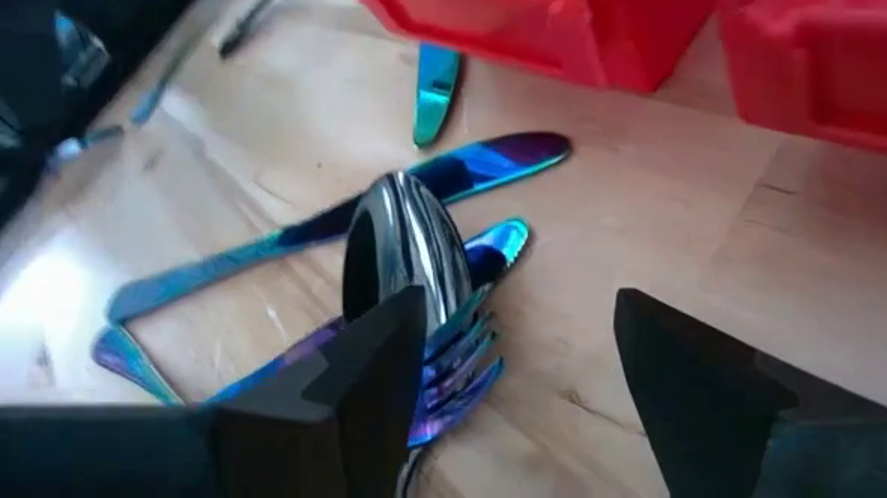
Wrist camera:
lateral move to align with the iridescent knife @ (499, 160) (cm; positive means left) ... 0.4
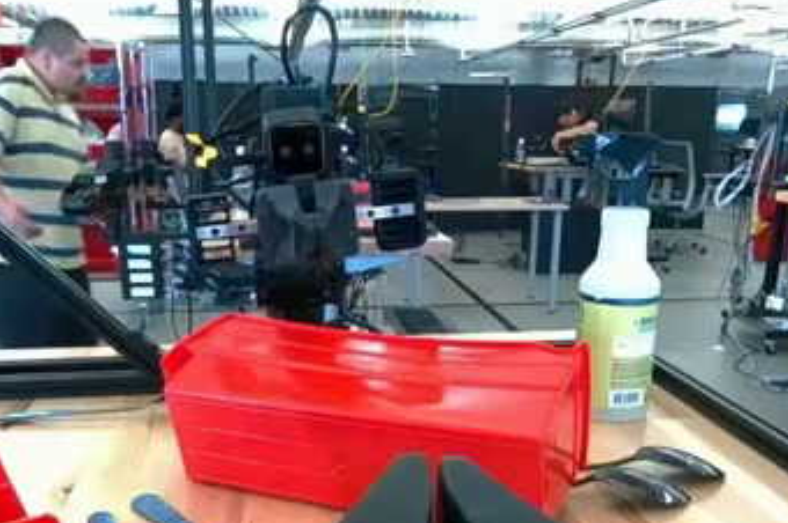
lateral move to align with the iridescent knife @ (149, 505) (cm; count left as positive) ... 16.0
